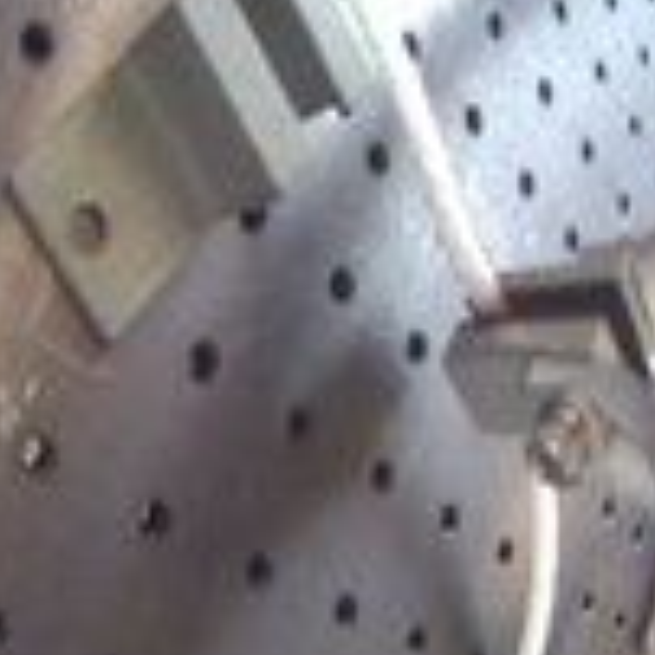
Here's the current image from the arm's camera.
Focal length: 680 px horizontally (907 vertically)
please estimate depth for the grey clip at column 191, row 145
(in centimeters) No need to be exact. 12 cm
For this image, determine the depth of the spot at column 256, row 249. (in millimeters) 135 mm
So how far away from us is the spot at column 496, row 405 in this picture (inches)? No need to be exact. 5 in
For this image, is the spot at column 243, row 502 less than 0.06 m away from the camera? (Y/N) N
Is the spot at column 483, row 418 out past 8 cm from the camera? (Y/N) Y
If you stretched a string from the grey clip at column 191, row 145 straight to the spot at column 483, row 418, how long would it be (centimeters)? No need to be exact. 7 cm
